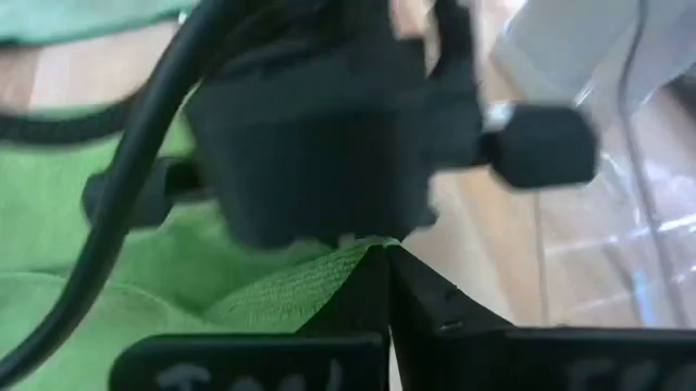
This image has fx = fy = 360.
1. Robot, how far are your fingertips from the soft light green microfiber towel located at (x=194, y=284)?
Roughly 113 millimeters.
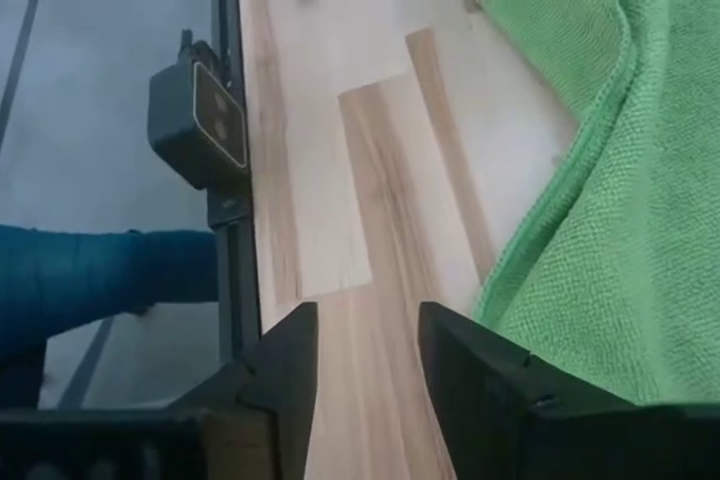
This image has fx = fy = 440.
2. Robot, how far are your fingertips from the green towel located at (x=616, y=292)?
Roughly 109 millimeters.
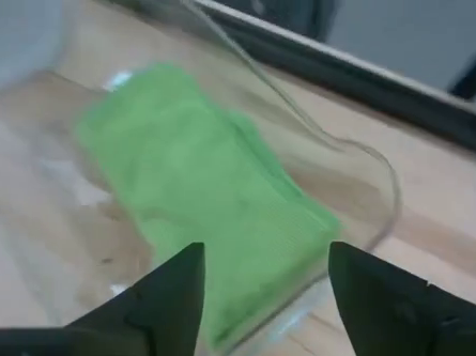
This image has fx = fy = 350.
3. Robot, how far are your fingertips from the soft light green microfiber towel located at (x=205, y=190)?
Roughly 151 millimeters.
